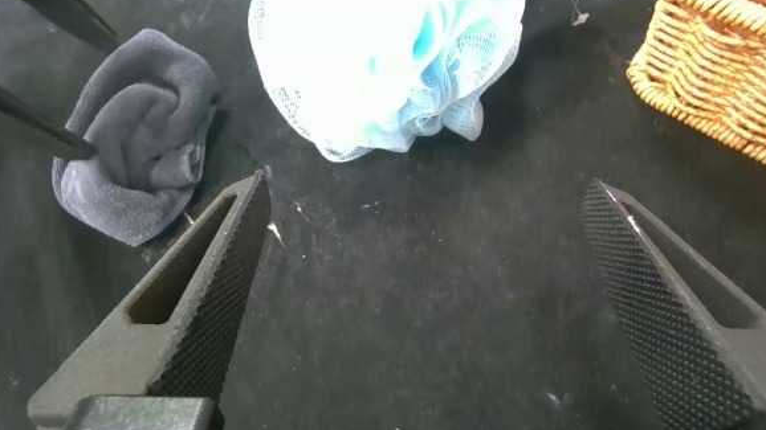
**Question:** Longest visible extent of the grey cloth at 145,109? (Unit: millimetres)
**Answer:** 127

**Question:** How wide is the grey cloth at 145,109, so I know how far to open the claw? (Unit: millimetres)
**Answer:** 87

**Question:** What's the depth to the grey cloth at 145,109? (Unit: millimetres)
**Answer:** 271

